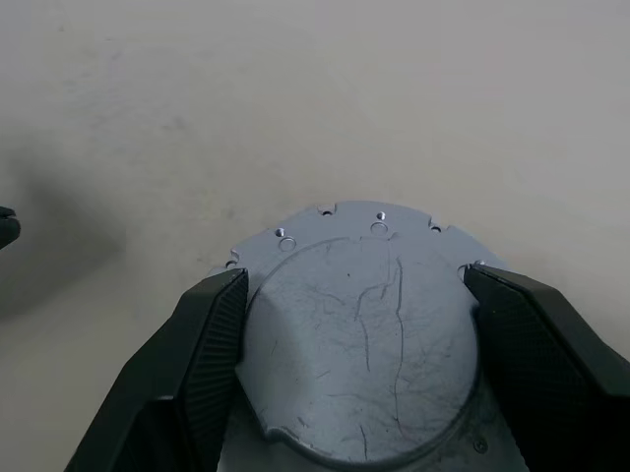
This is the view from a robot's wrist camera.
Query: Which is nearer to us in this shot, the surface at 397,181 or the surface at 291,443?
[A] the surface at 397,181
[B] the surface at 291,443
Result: B
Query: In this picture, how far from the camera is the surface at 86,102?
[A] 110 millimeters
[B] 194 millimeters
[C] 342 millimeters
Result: B
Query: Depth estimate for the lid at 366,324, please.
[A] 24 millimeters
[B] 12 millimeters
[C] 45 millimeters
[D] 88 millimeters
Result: D
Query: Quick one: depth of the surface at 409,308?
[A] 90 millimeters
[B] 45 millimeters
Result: A
